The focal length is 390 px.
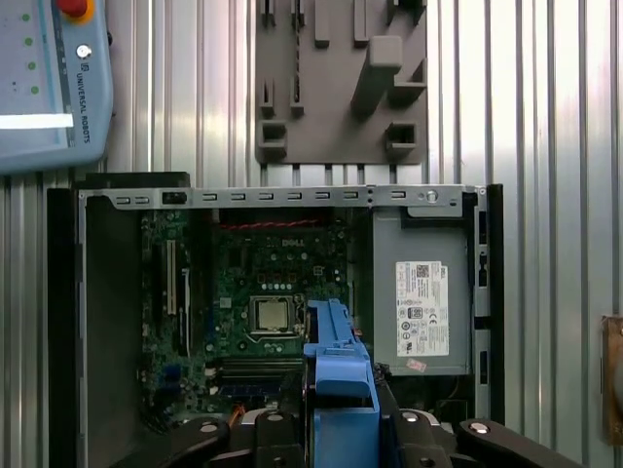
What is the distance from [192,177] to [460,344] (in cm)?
34.8

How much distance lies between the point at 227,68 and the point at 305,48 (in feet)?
0.323

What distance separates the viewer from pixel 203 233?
1.429ft

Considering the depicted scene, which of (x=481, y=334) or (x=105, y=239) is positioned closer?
(x=481, y=334)

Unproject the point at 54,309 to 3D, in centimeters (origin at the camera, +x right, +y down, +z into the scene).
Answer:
(-20.2, 5.6, 29.9)

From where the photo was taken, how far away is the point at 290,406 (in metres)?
0.122

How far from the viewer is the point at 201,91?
18.52 inches

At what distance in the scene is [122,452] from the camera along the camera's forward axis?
1.320ft

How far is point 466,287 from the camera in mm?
314

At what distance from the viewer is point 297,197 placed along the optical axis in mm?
300

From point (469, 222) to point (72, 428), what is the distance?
1.162 feet

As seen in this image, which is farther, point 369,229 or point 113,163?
point 113,163

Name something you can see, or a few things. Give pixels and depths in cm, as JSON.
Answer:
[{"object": "pendant", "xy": [49, 78], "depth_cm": 43.7}, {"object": "white sticker", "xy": [420, 292], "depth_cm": 31.5}, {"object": "bracket", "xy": [336, 375], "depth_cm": 13.0}]

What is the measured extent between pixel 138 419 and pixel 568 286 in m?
0.540

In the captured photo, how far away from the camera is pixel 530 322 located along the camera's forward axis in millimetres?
472

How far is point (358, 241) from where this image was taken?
428 millimetres

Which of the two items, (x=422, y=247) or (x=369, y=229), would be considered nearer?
(x=422, y=247)

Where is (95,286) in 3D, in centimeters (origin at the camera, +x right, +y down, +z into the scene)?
(-18.4, 4.1, 32.6)
